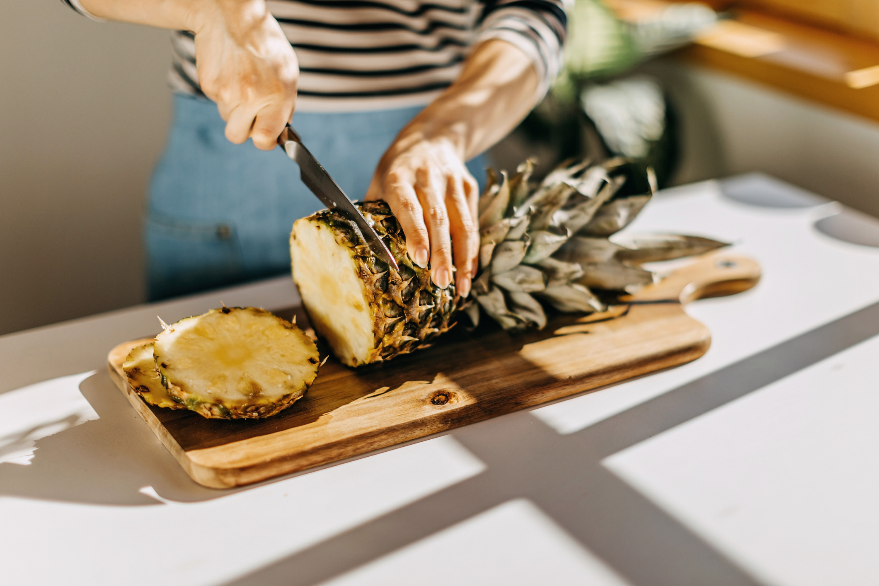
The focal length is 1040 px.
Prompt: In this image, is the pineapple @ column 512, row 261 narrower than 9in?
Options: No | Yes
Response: Yes

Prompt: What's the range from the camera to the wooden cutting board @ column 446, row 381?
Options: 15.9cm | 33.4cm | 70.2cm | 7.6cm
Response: 70.2cm

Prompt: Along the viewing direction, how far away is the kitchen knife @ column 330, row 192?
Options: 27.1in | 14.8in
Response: 27.1in

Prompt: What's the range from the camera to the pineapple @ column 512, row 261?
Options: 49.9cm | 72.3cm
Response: 72.3cm

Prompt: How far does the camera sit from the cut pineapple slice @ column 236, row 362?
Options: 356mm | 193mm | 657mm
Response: 657mm

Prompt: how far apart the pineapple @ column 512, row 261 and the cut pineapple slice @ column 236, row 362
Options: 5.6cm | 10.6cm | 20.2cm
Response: 20.2cm

